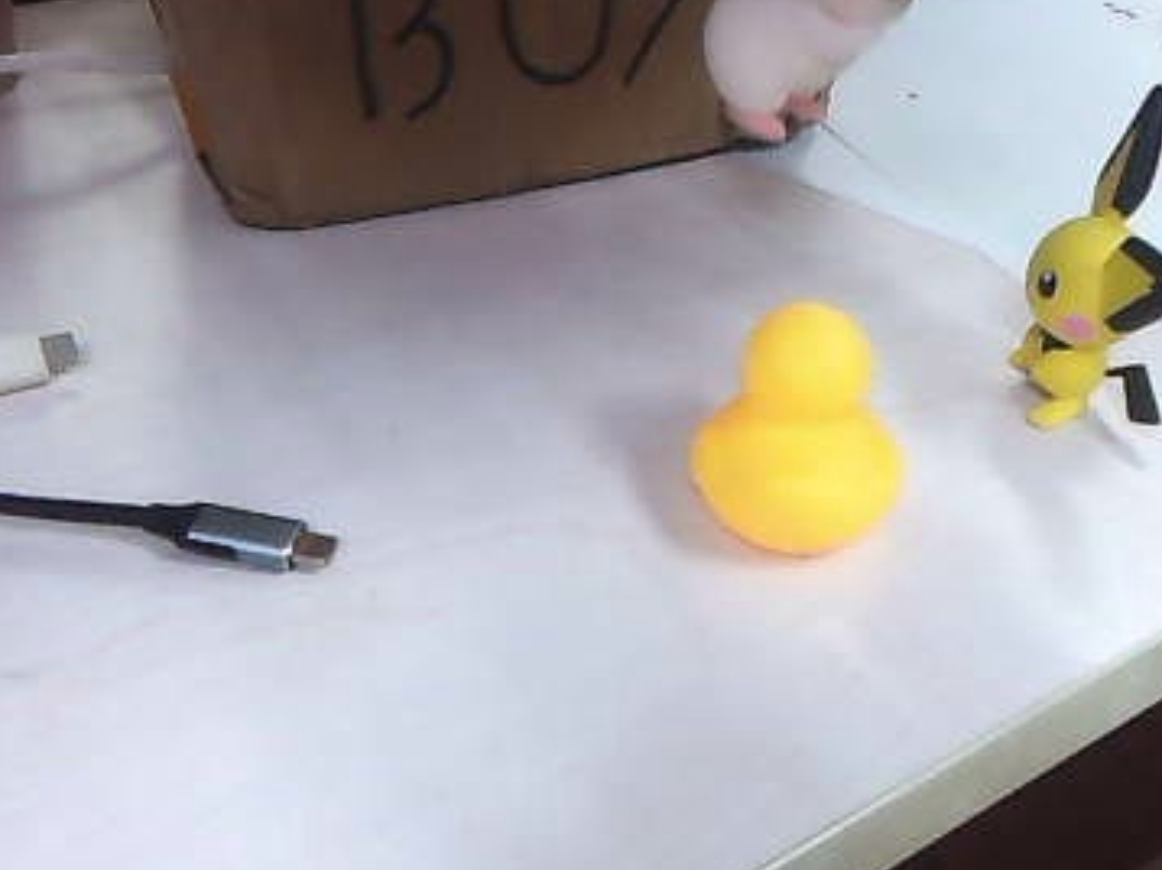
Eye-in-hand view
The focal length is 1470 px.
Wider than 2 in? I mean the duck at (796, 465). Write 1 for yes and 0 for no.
0
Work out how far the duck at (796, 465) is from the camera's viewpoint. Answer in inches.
about 11.6 in
